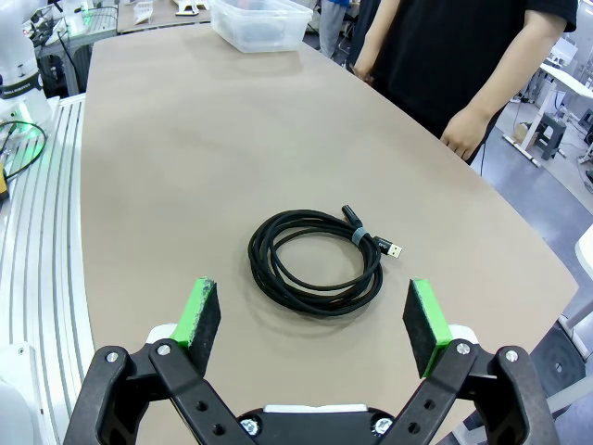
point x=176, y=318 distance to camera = 11 inches
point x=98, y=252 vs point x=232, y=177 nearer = point x=98, y=252
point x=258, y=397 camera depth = 10 inches
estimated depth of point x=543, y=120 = 102 inches
